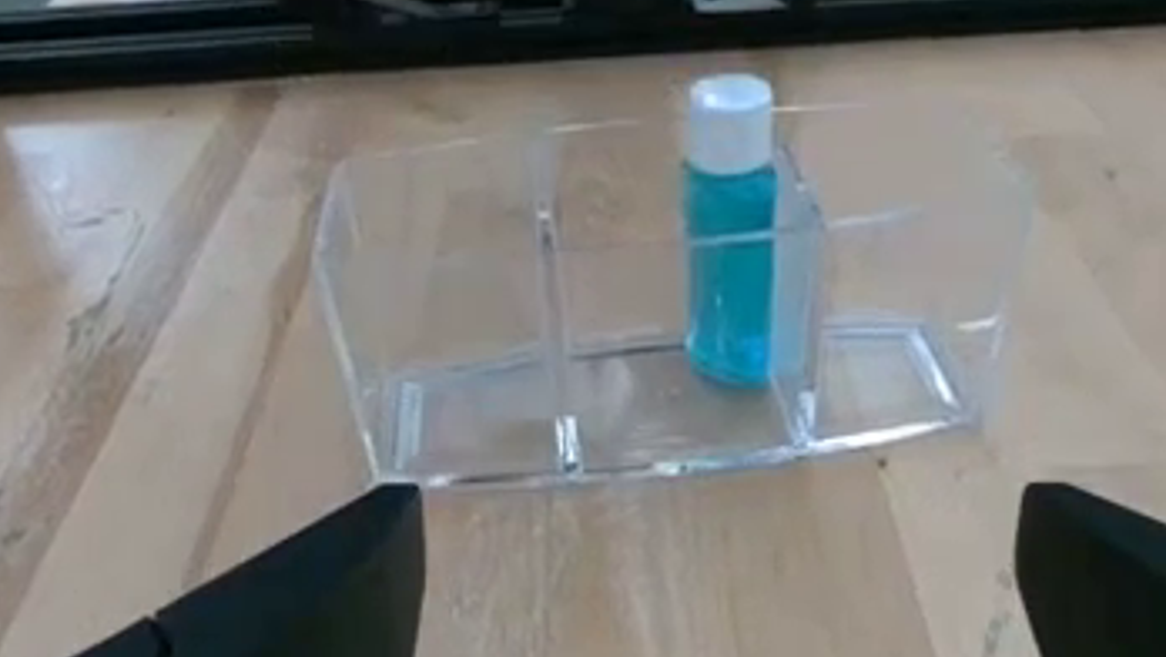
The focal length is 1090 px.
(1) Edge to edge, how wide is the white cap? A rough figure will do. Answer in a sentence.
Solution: It measures about 2cm.
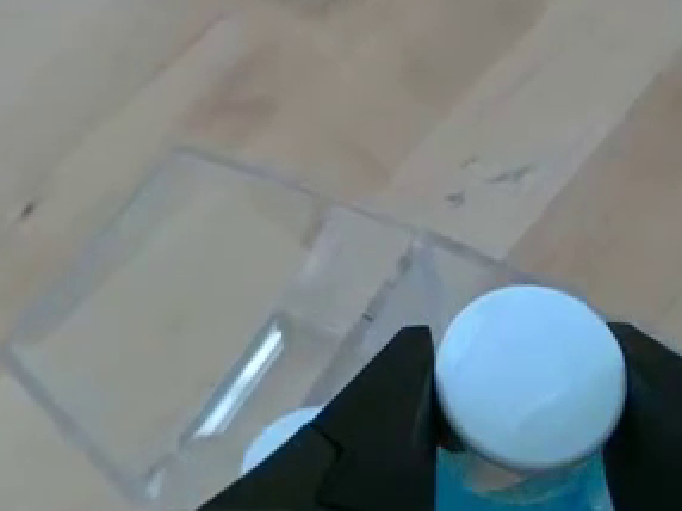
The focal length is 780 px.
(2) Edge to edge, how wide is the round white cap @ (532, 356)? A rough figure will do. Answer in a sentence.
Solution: It measures about 2cm.
